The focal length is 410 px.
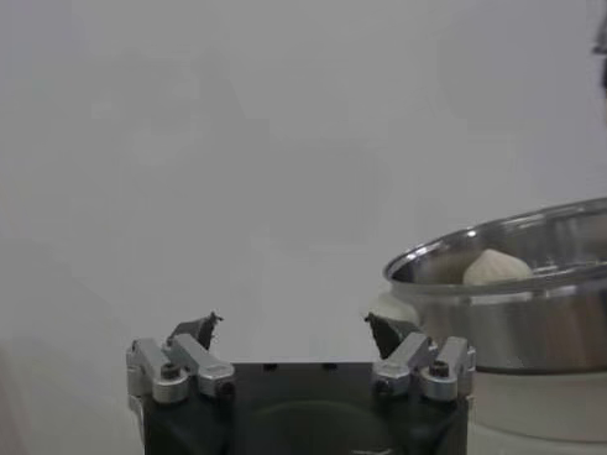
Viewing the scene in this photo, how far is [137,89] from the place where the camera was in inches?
24.74

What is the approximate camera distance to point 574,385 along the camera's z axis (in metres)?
0.311

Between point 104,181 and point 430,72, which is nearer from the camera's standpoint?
point 104,181

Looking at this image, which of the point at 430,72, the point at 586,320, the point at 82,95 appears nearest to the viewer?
the point at 586,320

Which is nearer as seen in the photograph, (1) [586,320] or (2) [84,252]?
(1) [586,320]

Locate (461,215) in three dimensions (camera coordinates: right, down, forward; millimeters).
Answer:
(283, -21, 755)

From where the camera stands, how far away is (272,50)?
669 mm

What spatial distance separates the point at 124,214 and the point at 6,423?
38.2cm

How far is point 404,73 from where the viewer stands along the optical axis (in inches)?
28.10

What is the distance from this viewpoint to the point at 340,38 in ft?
2.259

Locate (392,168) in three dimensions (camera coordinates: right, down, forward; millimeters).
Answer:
(153, -102, 724)

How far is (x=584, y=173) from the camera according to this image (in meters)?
0.792

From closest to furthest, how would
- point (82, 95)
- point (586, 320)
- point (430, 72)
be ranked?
point (586, 320)
point (82, 95)
point (430, 72)

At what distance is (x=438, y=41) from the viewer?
2.362ft

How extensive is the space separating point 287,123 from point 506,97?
0.398m

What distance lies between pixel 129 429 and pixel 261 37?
68.4 cm

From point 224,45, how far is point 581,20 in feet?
2.097

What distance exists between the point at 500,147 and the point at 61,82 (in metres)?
0.749

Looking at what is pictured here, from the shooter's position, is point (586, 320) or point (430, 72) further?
point (430, 72)

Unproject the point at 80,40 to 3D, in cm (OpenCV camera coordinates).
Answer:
(-34.6, -29.1, 60.4)

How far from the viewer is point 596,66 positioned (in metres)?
0.777

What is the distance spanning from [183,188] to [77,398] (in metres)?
0.382

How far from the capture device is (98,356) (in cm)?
63.3
